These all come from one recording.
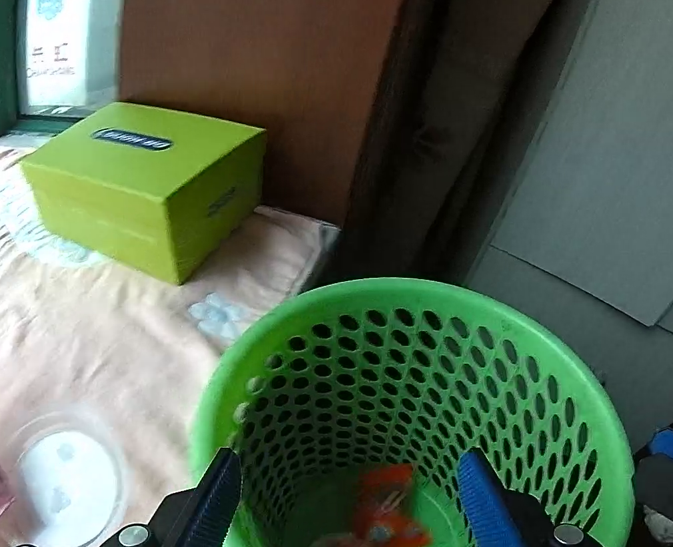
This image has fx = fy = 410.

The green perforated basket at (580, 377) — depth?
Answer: roughly 252 mm
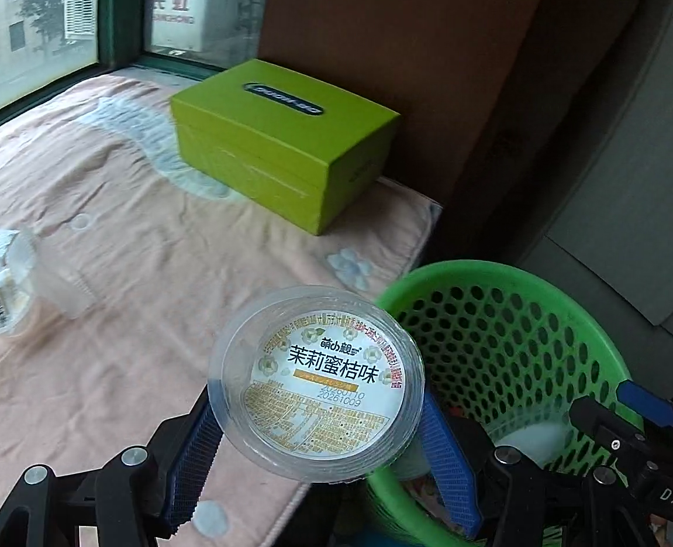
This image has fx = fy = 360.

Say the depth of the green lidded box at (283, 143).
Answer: roughly 290 mm
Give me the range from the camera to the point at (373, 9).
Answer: roughly 314 mm
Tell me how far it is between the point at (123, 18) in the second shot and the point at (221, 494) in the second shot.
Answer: roughly 862 mm
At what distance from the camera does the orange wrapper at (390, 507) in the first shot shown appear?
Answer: roughly 366 mm
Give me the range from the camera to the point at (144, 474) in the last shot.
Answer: roughly 64 mm
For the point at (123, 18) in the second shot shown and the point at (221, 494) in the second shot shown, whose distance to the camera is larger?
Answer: the point at (123, 18) in the second shot shown
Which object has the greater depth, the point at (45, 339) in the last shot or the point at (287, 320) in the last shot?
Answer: the point at (45, 339) in the last shot
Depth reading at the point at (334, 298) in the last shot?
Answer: roughly 132 mm
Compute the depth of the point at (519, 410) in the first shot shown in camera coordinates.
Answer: roughly 302 mm
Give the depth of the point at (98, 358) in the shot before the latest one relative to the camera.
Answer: roughly 255 mm
